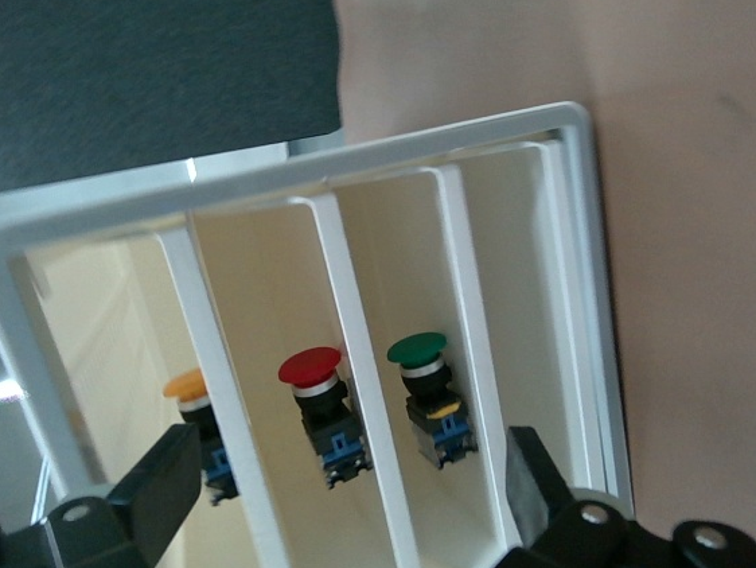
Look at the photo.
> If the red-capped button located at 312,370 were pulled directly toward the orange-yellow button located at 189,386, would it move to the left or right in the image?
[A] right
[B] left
B
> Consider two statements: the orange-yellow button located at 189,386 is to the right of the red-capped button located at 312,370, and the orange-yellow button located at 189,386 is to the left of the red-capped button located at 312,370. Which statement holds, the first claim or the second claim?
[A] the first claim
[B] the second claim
B
